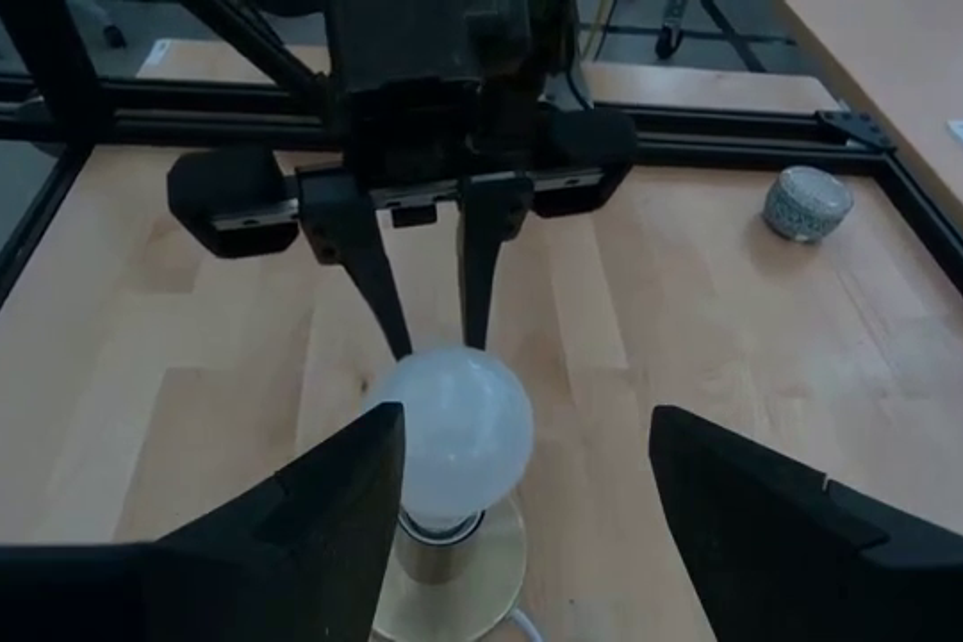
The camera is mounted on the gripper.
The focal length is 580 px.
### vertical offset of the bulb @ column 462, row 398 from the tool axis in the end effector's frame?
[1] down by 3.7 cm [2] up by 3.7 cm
1

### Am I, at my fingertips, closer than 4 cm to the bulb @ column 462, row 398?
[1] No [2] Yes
1

